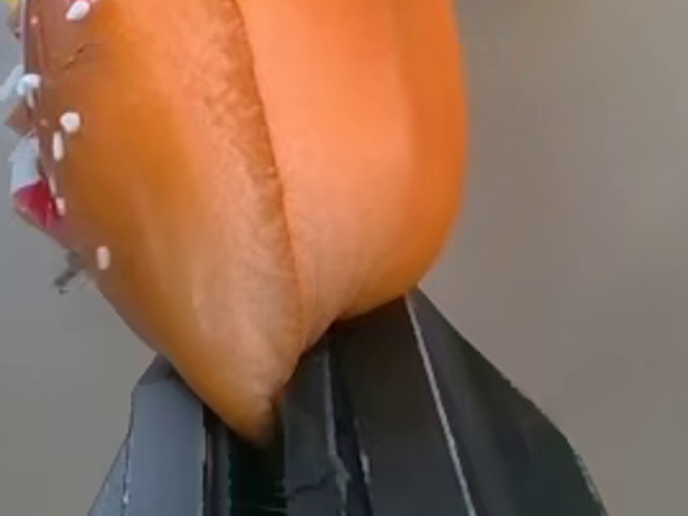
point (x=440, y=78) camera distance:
7.8cm
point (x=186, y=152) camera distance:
6.7cm
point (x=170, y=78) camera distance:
6.7cm
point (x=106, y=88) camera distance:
6.8cm
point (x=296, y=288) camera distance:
6.9cm
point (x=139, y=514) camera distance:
6.6cm
